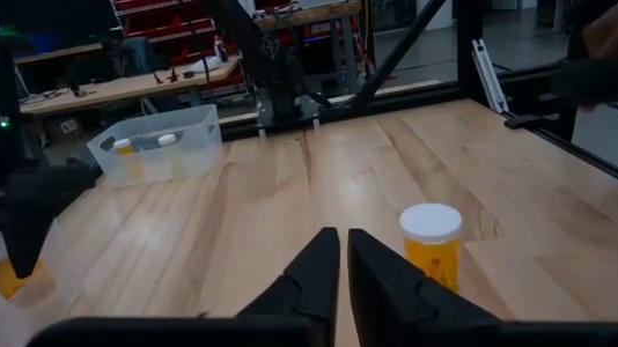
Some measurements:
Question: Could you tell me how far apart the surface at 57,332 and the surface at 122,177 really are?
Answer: 65.0 centimeters

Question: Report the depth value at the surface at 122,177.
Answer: 61.9 centimeters

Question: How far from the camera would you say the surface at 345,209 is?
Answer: 43.9 centimeters

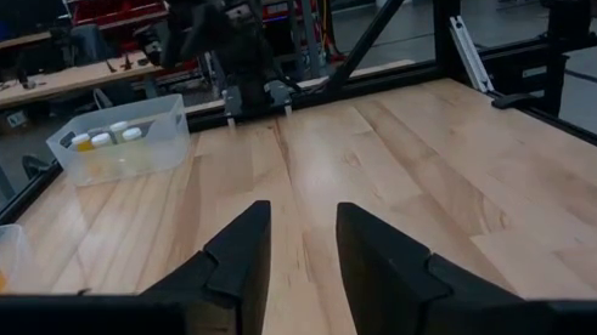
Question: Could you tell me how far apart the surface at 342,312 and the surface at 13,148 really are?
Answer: 384.7 centimeters

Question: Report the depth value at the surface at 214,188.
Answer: 50.8 centimeters

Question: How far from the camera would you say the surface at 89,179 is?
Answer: 58.5 centimeters

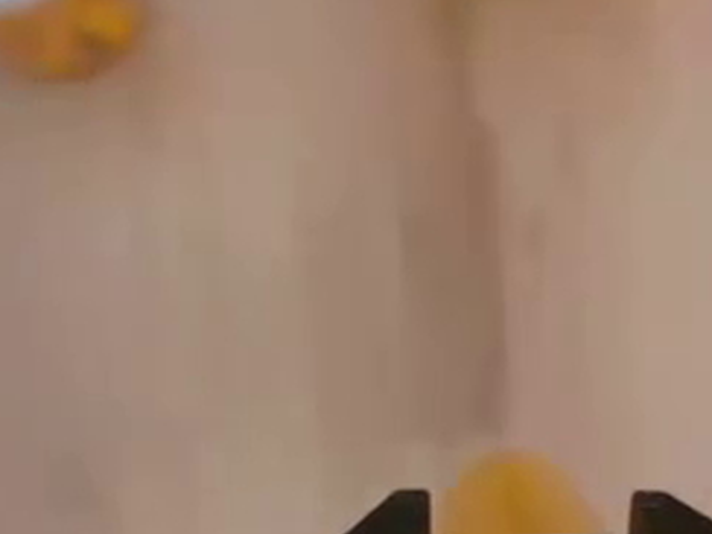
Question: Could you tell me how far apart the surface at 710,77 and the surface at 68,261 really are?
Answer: 15.8 centimeters

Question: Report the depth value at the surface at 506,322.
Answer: 22.5 centimeters

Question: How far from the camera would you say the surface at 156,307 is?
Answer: 22.1 centimeters

